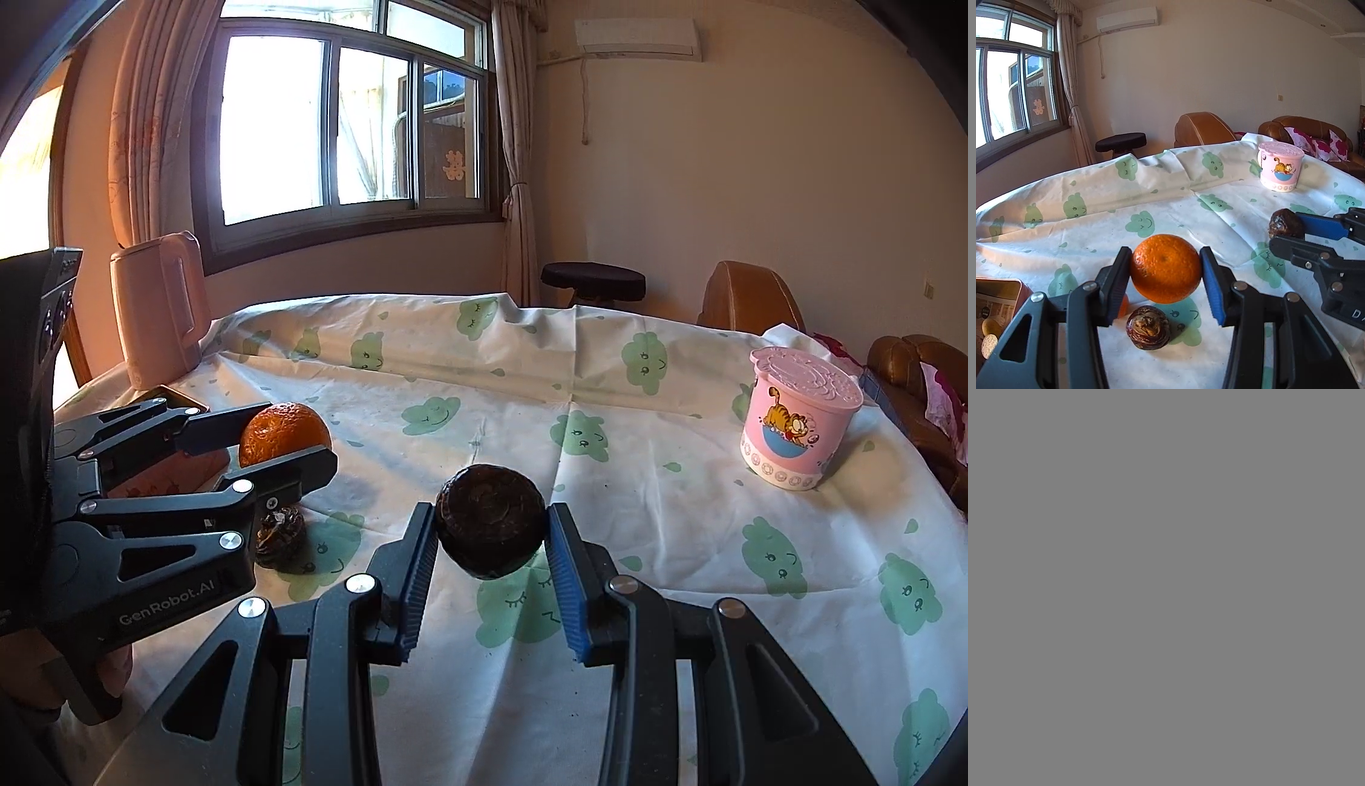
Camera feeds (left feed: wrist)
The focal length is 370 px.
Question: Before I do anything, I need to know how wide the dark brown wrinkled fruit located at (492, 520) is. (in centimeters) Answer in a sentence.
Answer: The dark brown wrinkled fruit located at (492, 520) is roughly 4 centimeters across.

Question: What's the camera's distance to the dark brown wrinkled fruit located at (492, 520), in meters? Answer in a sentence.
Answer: From where the picture was taken, the dark brown wrinkled fruit located at (492, 520) is about 0.11 meters away.

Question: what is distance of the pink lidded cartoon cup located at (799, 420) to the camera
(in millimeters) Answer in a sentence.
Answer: The pink lidded cartoon cup located at (799, 420) sits 189 millimeters from the camera.

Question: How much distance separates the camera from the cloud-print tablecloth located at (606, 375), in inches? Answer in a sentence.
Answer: The cloud-print tablecloth located at (606, 375) appears at a camera distance of 13 inches.

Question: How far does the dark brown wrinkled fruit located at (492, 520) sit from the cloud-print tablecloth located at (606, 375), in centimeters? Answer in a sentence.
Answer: A straight line from the cloud-print tablecloth located at (606, 375) to the dark brown wrinkled fruit located at (492, 520) would be 25 centimeters long.

